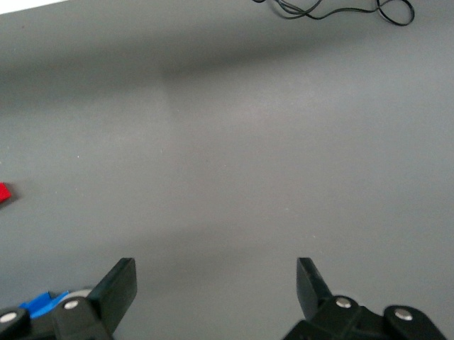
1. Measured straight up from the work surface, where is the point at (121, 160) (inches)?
Approx. 0.0 in.
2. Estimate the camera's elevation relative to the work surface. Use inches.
Approx. 22.9 in.
